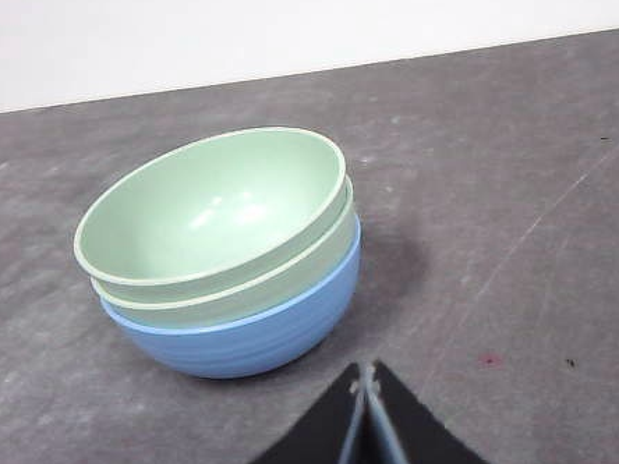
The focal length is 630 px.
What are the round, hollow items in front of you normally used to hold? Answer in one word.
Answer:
Food
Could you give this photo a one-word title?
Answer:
Bowls
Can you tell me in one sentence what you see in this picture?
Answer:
A tilted stack of two pale green bowls and a blue bowl sits on a dark grey surface, with a dark gripper at the bottom edge.
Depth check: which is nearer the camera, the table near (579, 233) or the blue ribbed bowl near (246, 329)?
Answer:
The blue ribbed bowl.
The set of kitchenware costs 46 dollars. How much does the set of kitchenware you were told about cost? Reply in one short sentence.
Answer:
It costs 46 dollars.
